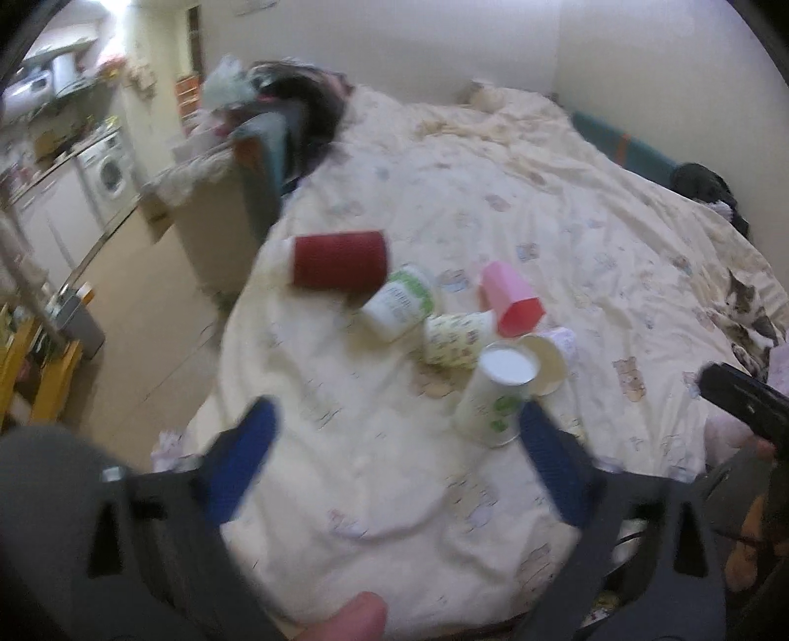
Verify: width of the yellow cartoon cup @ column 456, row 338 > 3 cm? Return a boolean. true
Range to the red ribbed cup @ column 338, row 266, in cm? ~35.2 cm
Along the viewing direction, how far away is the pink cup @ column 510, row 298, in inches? ~13.6 in
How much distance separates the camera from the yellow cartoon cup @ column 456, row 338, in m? ~0.308 m
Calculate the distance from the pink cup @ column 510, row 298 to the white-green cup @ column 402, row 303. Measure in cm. ~13.1 cm
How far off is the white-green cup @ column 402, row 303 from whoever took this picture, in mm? ~337 mm
